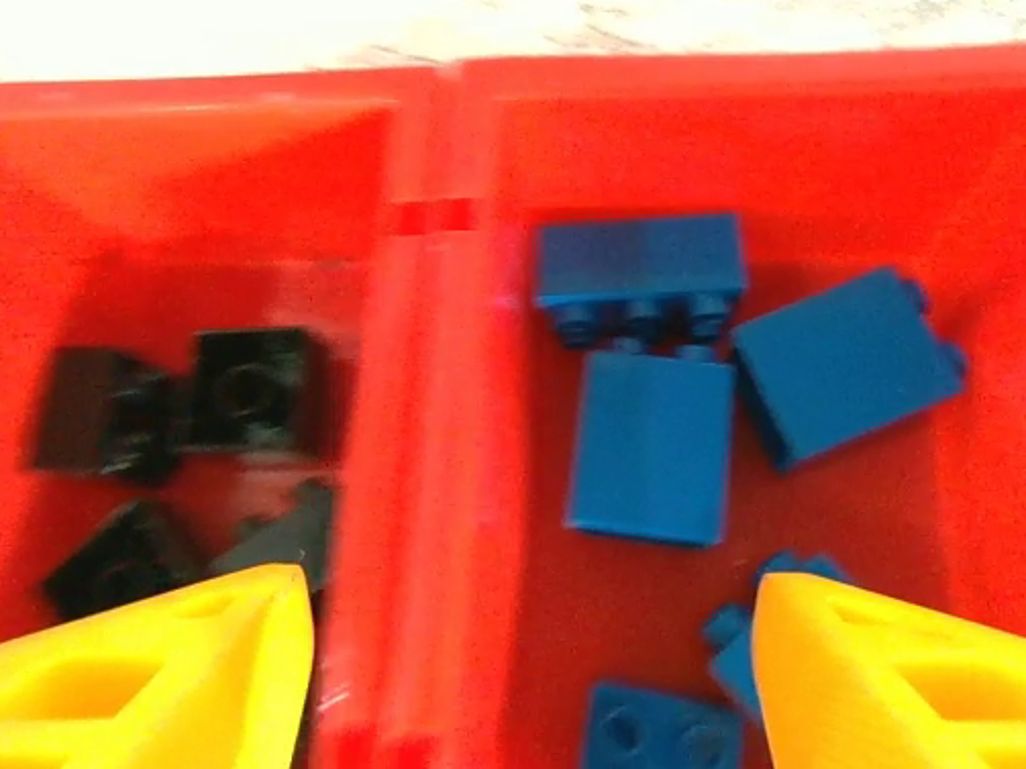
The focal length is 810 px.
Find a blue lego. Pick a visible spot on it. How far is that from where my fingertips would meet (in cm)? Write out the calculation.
Where the fingertips would meet: at (533, 612), depth ≈ 9.3 cm
Blue lego: at (839, 366), depth ≈ 17.2 cm
Forward = object depth − fingertip depth = 17.2 − 9.3 = 7.9 cm
Right of the fingertips ≈ 6.6 cm
Down from the fingertips ≈ -2.2 cm
Total distance = √(forward² + right² + down²) = √(7.9² + 6.6² + (-2.2)²) = 10.5 cm
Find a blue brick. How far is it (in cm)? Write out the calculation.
Pixel: (647, 735)
Opposite edges: (586, 733), (743, 733)
Size in pixels = 743 − 586 = 157 px
True size ≈ 3.2 cm
Depth = focal length × true size / size in pixels = 810 × 3.2 / 157 = 16.5 cm
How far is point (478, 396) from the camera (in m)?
0.137
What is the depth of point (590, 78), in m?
0.153
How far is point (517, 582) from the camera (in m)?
0.186
